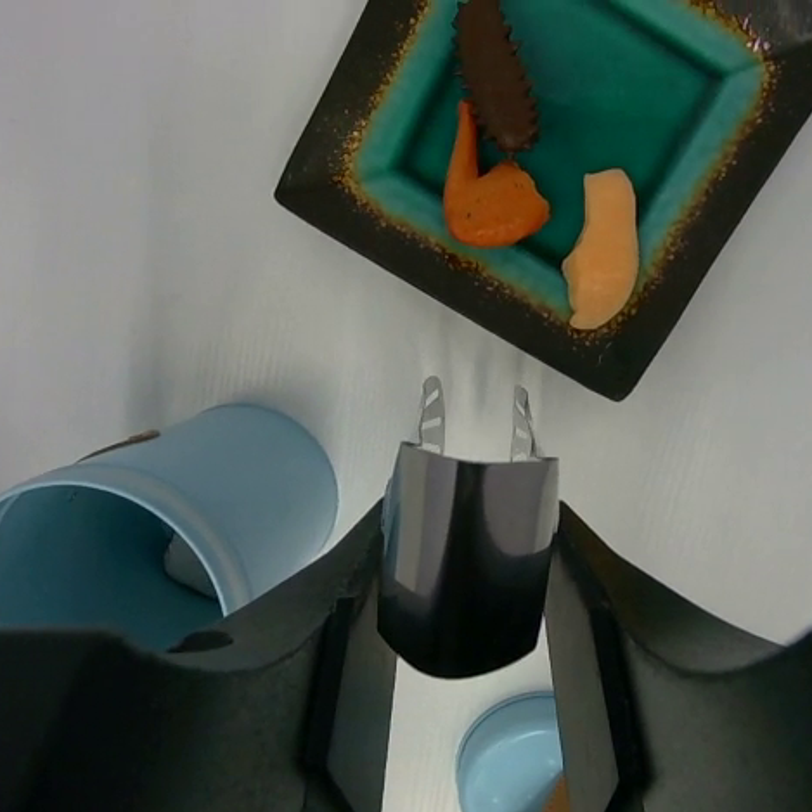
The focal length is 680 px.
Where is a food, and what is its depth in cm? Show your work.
Location: (601, 267)
Endpoints: (600, 172), (600, 324)
Apparent span = 324 - 172 = 152 px
Real span ≈ 7.4 cm
Distance = focal length × real span / apparent span = 680 × 7.4 / 152 = 33.1 cm
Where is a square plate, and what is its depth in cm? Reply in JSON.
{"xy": [686, 94], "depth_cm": 33.0}
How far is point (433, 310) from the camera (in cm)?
36.4
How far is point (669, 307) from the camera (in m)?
0.338
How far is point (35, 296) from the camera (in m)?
0.368
